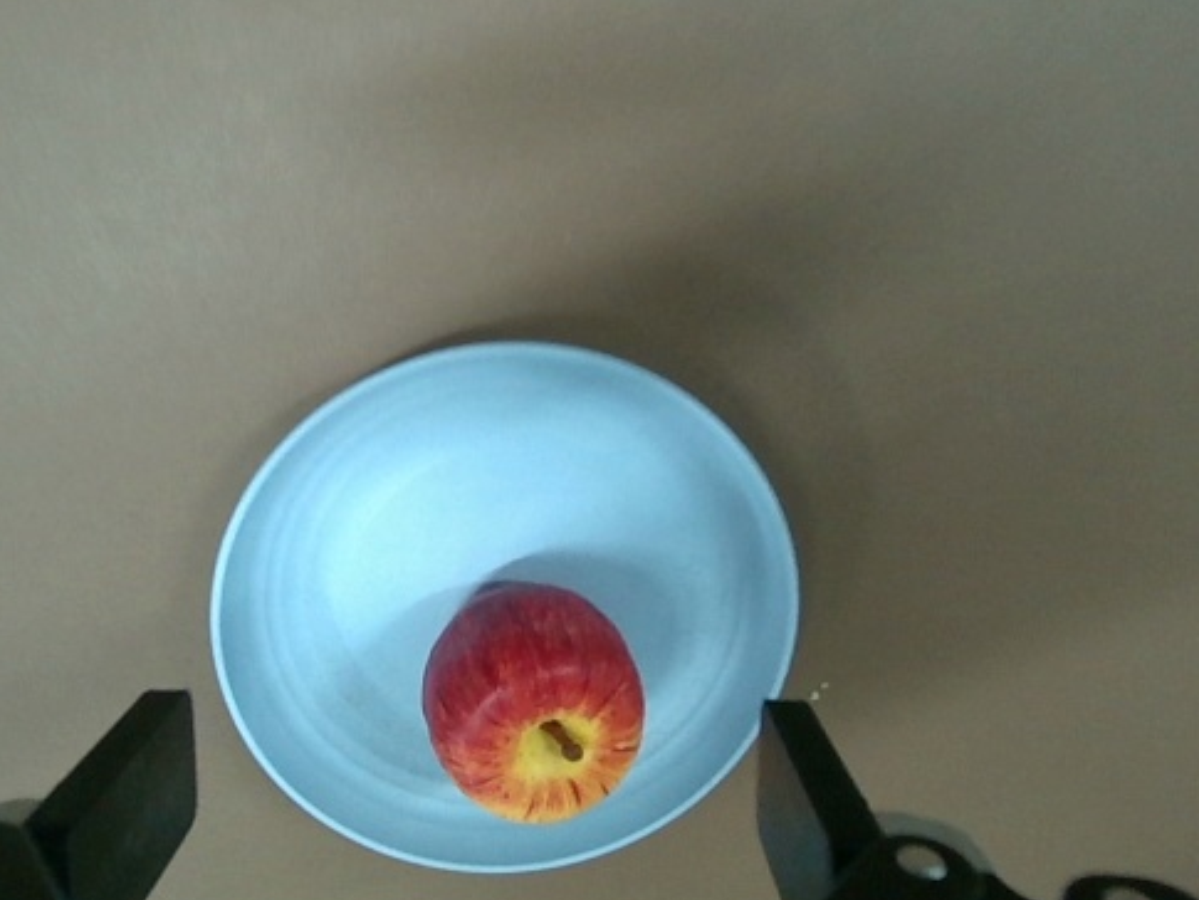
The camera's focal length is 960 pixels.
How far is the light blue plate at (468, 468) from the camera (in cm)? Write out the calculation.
Actual size ≈ 19.7 cm
Edge pixels: (213, 607), (797, 607)
Size in the image = 797 - 213 = 584 px
Depth = focal length × actual size / size in the image = 960 × 19.7 / 584 = 32.4 cm
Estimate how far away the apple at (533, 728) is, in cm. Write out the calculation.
Actual size ≈ 7.3 cm
Edge pixels: (533, 584), (533, 822)
Size in the image = 822 - 584 = 238 px
Depth = focal length × actual size / size in the image = 960 × 7.3 / 238 = 29.4 cm
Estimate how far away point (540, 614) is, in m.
0.305
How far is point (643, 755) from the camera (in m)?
0.356
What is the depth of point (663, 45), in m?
0.302
